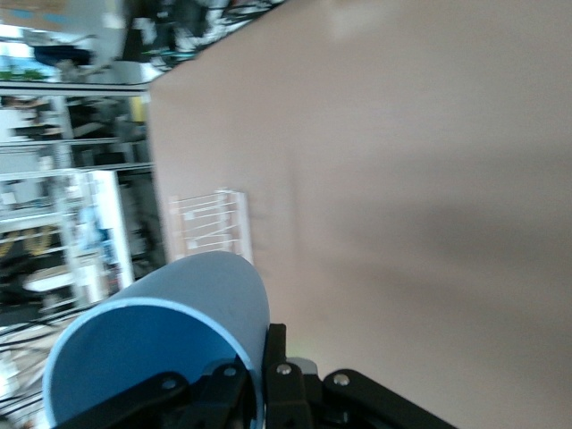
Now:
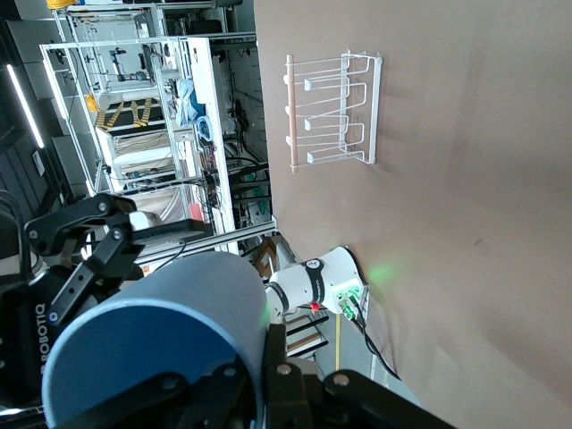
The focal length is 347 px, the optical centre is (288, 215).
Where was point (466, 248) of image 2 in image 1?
[318, 324]
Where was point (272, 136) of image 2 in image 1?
[173, 254]
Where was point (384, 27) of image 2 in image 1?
[243, 173]
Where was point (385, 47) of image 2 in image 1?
[245, 186]
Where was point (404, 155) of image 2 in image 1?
[269, 261]
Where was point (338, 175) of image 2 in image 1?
hidden
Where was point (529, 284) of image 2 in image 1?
[355, 342]
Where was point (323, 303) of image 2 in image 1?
hidden
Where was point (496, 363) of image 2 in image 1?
hidden
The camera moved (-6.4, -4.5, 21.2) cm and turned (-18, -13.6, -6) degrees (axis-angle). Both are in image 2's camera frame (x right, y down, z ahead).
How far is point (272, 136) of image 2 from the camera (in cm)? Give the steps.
In image 1: (173, 254)
Lens distortion: small
Without the rotation = (173, 254) rotated by (18, 13.6, 6) degrees = (261, 137)
Parallax in x = 261 - 272 = -11 px
Pixels from centre = 261 - 288 = -27 px
Depth = (focal length · move right - pixels from centre · move ahead) / parallax = (347 · (-6.4) - (-27) · 21.2) / (-11) = (-2220.8 - (-572.4)) / (-11) = -1648.4 / (-11) = 149.9 cm
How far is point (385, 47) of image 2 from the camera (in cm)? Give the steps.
In image 1: (245, 186)
Lens distortion: small
Without the rotation = (245, 186) rotated by (18, 13.6, 6) degrees = (338, 69)
Parallax in x = 338 - 385 = -47 px
Pixels from centre = 338 - 288 = 50 px
Depth = (focal length · move right - pixels from centre · move ahead) / parallax = (347 · (-6.4) - 50 · 21.2) / (-47) = (-2220.8 - 1060) / (-47) = -3280.8 / (-47) = 69.8 cm
